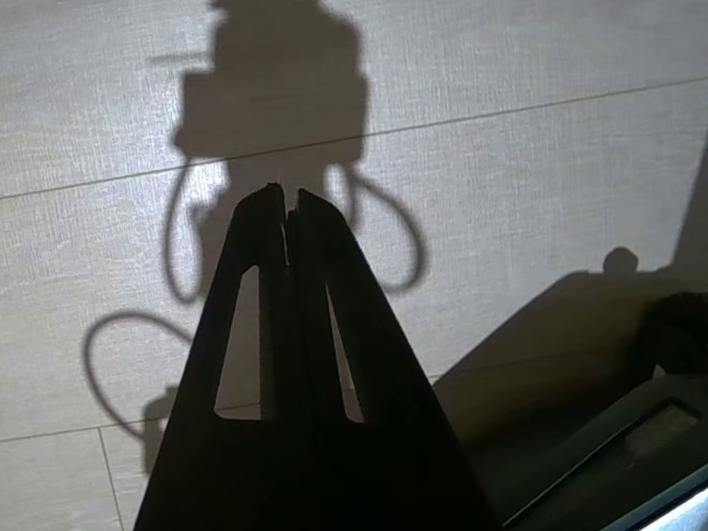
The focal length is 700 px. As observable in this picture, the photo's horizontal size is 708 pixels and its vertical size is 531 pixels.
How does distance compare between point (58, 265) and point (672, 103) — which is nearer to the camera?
point (58, 265)

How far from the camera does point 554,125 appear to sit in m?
0.54

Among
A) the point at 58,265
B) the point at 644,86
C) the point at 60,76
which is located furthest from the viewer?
the point at 644,86

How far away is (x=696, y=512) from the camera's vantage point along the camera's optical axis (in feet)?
1.11

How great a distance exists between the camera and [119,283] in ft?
1.70

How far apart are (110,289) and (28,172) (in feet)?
0.35

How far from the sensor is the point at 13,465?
542 mm

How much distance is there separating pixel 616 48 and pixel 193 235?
333 millimetres

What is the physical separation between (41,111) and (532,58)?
0.36 m

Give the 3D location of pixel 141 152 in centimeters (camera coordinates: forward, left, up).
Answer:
(49.6, 15.7, 8.4)

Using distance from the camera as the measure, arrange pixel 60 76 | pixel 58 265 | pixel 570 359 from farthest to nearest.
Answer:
pixel 570 359
pixel 58 265
pixel 60 76

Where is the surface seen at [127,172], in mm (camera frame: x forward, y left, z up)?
(498, 169, 70)

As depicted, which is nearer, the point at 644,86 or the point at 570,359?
the point at 644,86

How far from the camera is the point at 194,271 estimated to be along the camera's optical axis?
0.53 m

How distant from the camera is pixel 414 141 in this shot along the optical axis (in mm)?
527

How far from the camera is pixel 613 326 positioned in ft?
1.93

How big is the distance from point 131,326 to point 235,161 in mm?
153

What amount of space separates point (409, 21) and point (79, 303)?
0.32 meters

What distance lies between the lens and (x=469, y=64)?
0.52m

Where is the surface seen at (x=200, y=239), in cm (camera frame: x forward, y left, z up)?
(51.9, 11.7, 2.0)

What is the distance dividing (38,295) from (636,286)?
0.46 m

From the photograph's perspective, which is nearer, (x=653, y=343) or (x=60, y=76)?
(x=60, y=76)

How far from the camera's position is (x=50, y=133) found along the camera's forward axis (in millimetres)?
482
